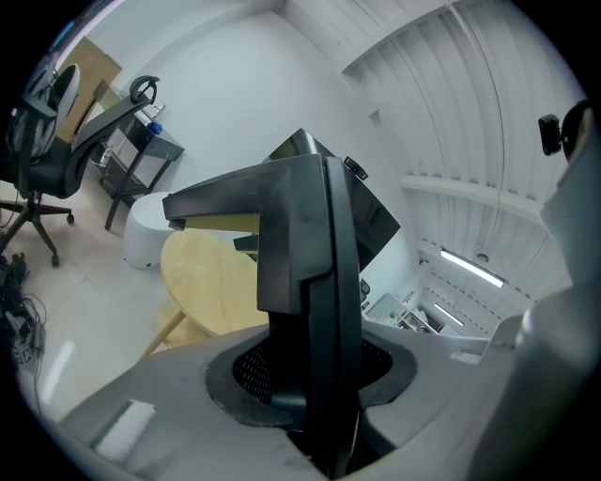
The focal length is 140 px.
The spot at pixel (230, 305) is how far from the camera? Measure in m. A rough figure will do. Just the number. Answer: 0.40
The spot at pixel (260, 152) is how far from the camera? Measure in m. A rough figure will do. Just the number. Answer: 1.12
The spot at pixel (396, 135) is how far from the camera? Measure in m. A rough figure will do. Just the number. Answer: 1.35
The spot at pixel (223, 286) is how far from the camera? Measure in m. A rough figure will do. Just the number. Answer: 0.45
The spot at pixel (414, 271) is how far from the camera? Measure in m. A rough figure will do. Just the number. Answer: 2.99
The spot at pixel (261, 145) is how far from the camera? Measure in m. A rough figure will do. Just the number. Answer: 1.09
